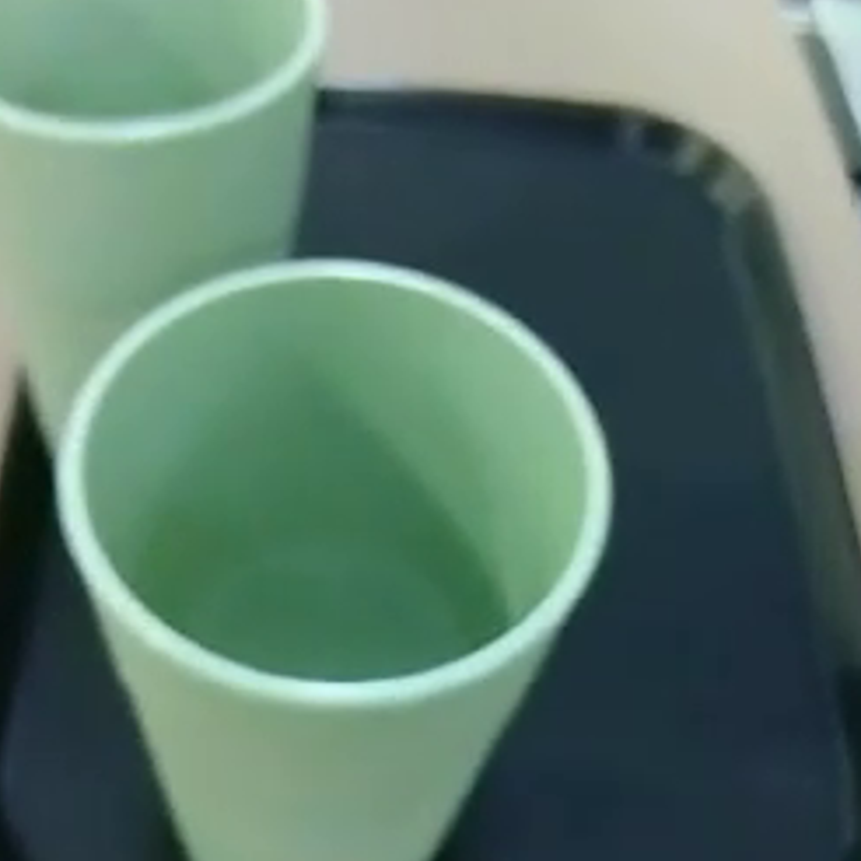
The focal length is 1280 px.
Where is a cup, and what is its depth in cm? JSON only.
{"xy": [337, 481], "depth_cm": 26.0}
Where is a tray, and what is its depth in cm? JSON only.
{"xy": [694, 785], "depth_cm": 34.1}
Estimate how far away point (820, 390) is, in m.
0.409
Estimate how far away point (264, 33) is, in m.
0.285
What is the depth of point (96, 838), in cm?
32.2
